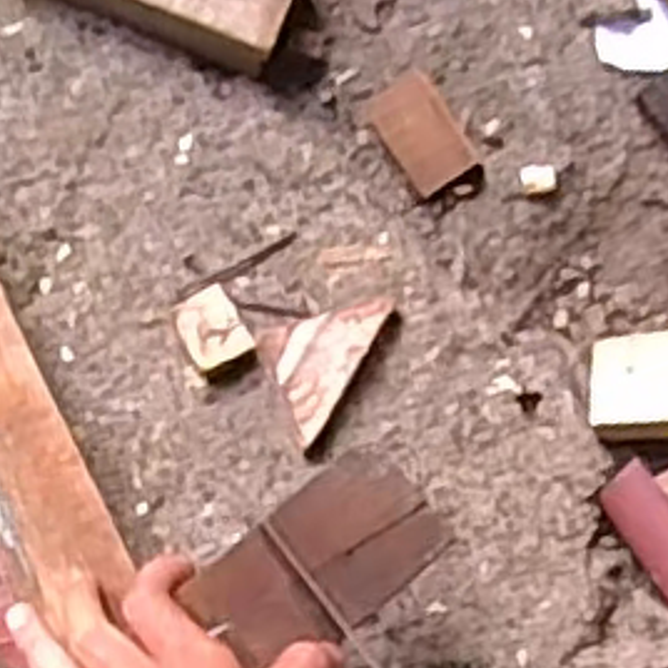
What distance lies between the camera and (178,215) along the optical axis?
754mm

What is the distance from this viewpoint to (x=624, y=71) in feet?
2.545

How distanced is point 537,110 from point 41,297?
0.286 metres

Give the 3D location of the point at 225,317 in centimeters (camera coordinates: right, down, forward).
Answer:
(-5.5, -0.8, 72.0)

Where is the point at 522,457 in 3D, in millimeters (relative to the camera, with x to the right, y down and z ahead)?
(96, 63, 724)

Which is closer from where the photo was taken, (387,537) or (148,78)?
(387,537)

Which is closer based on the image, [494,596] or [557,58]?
[494,596]

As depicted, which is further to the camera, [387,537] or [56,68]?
[56,68]

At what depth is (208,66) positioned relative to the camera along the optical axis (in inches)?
30.61

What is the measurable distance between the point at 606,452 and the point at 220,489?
19.7 cm

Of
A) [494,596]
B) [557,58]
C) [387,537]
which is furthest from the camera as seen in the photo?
[557,58]

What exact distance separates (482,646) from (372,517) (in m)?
0.149

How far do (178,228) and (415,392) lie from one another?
15.3cm

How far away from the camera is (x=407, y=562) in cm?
58.9

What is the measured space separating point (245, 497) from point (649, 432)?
20.5 cm

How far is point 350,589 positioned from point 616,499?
0.638 feet

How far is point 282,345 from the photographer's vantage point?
71.8 centimetres

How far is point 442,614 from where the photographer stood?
0.707 m

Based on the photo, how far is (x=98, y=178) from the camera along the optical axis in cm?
76.1

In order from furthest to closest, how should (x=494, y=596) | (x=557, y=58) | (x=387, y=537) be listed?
(x=557, y=58) > (x=494, y=596) > (x=387, y=537)

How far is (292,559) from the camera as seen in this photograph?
58.1cm

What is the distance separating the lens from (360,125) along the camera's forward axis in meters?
0.783

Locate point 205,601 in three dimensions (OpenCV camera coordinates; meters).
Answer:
(-0.053, 0.110, 0.586)
